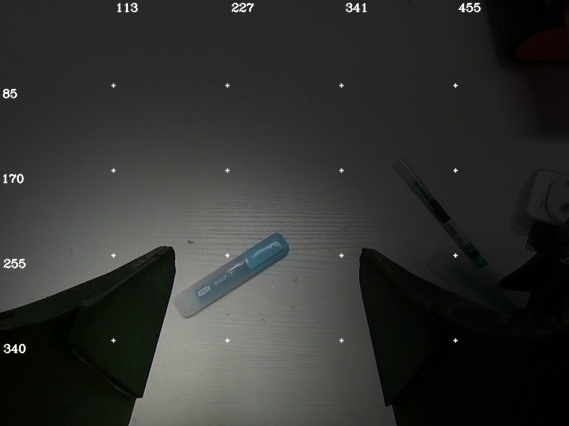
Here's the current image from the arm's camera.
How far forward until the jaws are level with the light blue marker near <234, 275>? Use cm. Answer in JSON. {"result_cm": 8.4}
